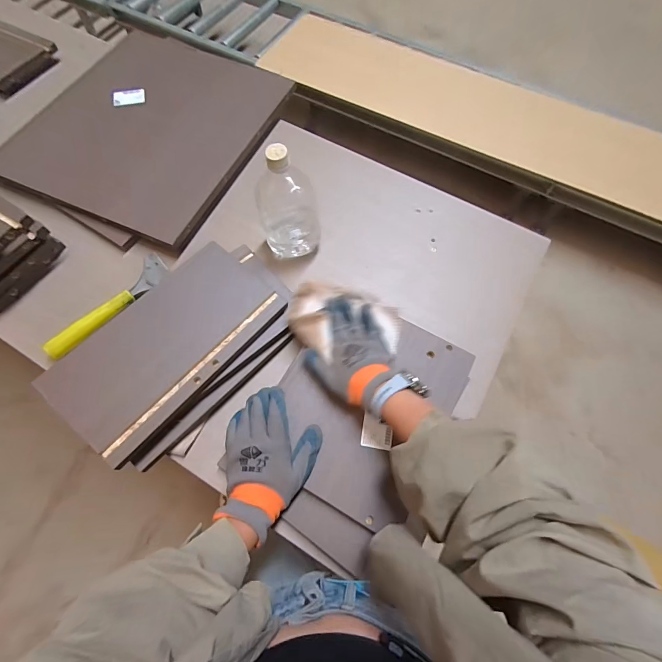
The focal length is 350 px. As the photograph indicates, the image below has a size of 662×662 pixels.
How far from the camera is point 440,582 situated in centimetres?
26.7

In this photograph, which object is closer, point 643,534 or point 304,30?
point 643,534

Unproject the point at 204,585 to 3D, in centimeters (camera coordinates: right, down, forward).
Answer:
(-11.3, 22.7, 31.4)

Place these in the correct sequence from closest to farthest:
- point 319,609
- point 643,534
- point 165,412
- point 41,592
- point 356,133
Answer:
1. point 319,609
2. point 165,412
3. point 41,592
4. point 643,534
5. point 356,133

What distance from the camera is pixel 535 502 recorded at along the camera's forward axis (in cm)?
26.0

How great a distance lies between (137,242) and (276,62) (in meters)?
1.75

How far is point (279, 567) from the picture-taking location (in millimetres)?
563

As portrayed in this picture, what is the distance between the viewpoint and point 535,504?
10.24 inches

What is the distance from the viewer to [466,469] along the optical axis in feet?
0.99

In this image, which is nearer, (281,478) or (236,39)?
(281,478)

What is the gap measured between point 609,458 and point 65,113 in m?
2.04

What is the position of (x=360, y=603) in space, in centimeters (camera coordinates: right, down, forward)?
(3.3, 30.1, 38.8)

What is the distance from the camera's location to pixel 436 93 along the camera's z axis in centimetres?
207.0

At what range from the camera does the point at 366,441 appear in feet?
1.54

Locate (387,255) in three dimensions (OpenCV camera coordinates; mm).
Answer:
(103, -138, 641)

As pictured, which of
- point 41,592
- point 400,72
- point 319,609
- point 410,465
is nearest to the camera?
point 410,465

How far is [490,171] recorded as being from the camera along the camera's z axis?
1.69m

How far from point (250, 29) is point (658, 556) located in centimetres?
324.7

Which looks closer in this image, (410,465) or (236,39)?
(410,465)

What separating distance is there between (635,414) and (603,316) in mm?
412

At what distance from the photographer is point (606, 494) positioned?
4.566 ft

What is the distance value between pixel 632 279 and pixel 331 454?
1872 mm

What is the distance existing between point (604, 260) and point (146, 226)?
1.94 m
